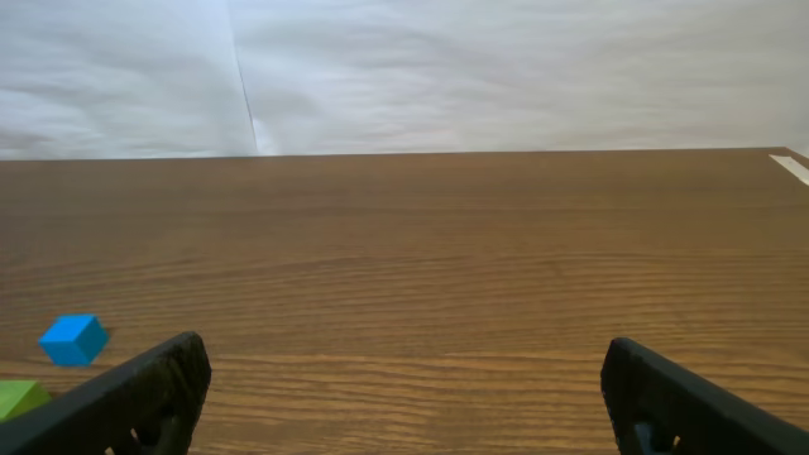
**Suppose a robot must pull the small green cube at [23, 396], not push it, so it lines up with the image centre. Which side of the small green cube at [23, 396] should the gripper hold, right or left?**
right

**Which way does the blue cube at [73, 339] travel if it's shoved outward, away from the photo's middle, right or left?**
left

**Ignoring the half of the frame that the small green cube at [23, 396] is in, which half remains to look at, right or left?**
right

